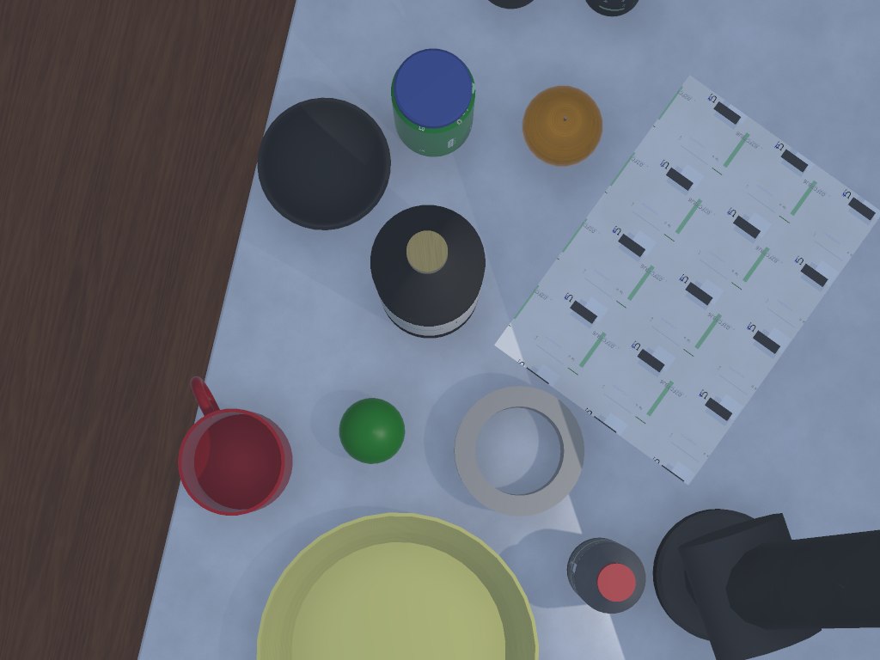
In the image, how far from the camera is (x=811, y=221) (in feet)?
5.584

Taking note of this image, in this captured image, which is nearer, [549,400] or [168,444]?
[549,400]

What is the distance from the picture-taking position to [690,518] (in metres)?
1.653

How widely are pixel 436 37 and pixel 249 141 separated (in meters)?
0.898

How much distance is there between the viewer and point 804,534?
5.526ft

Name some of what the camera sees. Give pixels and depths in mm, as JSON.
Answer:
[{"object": "mug", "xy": [233, 458], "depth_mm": 1685}, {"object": "ball", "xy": [371, 430], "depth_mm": 1633}]

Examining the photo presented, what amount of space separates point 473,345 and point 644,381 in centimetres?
15.3

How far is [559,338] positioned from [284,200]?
10.66 inches

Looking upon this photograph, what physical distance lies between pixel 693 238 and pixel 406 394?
11.39 inches

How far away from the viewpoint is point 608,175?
67.13 inches

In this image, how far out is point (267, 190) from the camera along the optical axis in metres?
1.673

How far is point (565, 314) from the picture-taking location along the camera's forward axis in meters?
1.697

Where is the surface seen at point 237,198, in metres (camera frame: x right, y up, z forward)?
(-0.270, 0.176, 2.570)

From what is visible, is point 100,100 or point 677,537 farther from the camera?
point 100,100

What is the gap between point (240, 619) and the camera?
167.9 cm

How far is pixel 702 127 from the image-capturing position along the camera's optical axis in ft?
5.602

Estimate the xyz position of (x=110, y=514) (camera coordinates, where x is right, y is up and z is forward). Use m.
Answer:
(-0.435, -0.243, 2.542)
